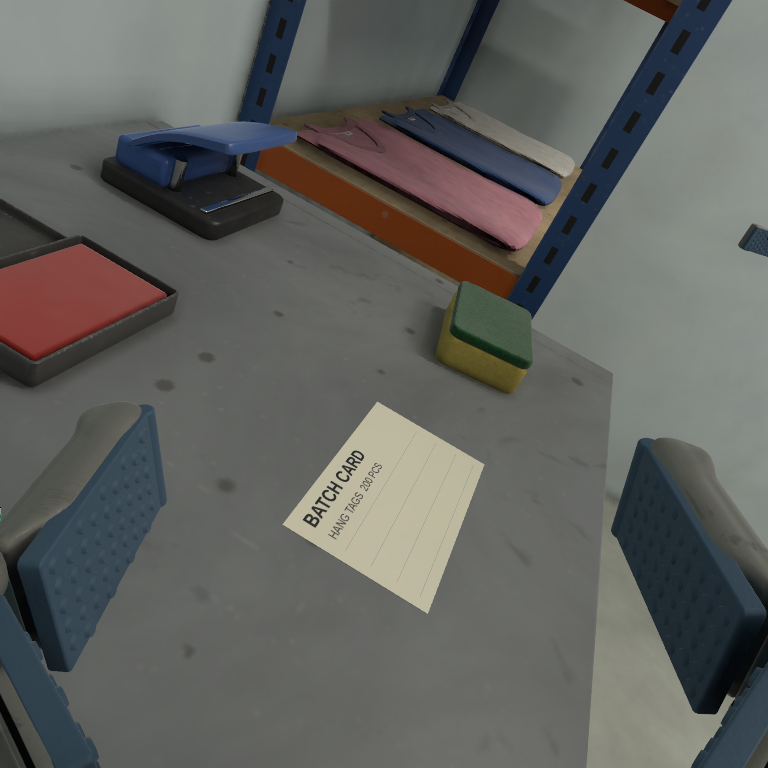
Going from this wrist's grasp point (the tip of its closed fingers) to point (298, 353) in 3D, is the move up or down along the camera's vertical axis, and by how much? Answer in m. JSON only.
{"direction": "up", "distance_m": 0.037}

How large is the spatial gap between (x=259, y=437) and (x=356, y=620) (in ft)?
0.357

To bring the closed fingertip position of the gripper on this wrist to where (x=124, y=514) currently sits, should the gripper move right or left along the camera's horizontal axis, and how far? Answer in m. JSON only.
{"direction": "left", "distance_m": 0.049}

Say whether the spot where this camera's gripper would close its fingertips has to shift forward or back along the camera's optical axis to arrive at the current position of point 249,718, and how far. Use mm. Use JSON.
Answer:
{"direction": "forward", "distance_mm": 85}

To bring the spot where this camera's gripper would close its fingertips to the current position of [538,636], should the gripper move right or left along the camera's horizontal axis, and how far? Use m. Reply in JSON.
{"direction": "right", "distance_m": 0.070}

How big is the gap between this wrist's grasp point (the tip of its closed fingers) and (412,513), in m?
0.204

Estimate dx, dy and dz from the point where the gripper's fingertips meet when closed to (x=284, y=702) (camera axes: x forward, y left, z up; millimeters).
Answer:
(94, 37, -96)

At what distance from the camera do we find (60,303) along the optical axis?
0.330 metres

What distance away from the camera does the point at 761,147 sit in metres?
1.550

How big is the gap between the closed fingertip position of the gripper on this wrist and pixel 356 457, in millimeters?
216

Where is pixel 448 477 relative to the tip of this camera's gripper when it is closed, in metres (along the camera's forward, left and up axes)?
(0.233, -0.035, -0.036)

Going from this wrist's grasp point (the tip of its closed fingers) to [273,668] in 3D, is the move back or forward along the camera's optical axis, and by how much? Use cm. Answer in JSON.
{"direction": "forward", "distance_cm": 10.2}

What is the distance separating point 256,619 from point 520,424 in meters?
0.254

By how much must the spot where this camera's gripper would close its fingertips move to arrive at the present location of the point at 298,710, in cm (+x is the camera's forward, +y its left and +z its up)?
(9.3, 3.2, -9.9)

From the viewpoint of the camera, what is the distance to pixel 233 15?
65.6 centimetres

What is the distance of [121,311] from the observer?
13.57 inches

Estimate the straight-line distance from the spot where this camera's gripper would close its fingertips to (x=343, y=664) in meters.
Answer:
0.148

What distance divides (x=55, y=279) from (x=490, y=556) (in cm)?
27.2

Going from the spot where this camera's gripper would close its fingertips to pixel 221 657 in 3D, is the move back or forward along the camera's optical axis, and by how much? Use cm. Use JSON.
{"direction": "forward", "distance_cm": 9.7}

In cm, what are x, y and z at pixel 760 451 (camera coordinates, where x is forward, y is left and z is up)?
(185.5, -108.4, -19.4)
